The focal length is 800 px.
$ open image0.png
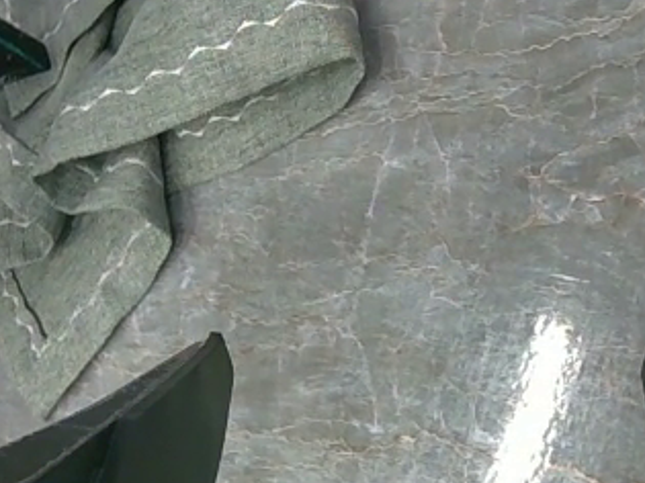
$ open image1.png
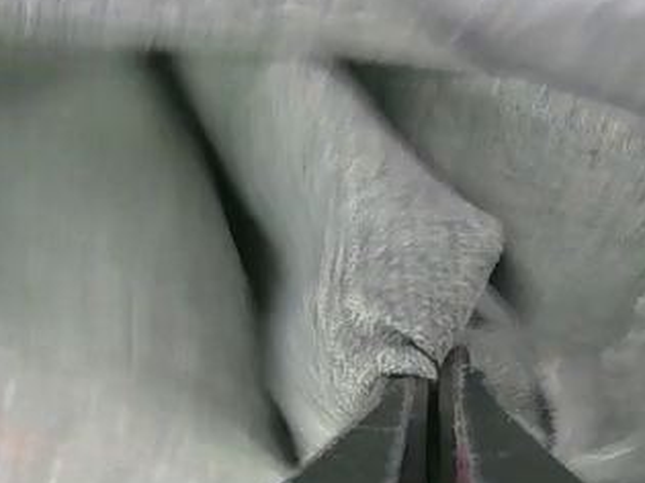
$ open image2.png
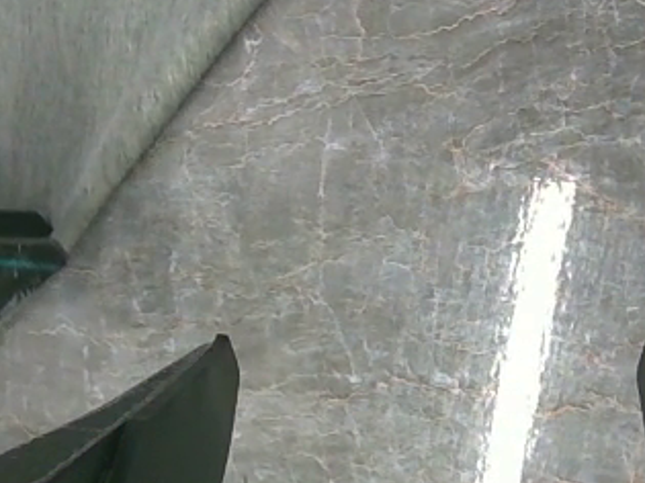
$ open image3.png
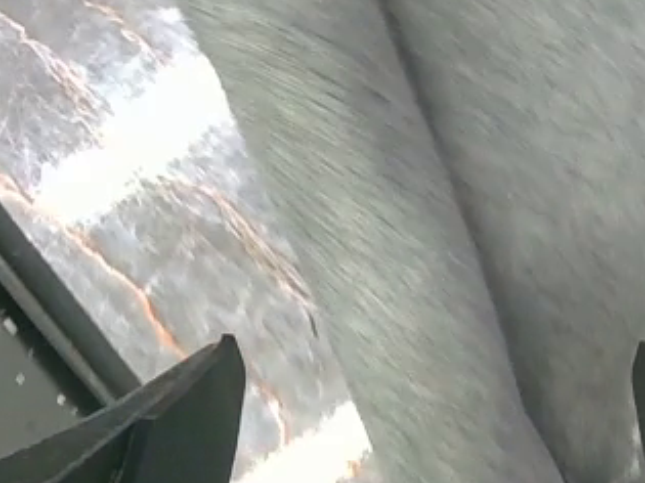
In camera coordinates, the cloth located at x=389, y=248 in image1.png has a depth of 8.2 inches.
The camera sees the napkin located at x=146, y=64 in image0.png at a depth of 13.1 inches.
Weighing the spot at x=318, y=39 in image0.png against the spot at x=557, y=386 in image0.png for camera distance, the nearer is the spot at x=557, y=386 in image0.png.
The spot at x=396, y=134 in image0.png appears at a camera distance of 11.7 inches.
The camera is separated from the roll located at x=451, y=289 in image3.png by 8.4 inches.
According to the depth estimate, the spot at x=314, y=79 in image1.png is 11.0 inches from the camera.
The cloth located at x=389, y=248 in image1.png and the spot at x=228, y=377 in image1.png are 5.5 inches apart.
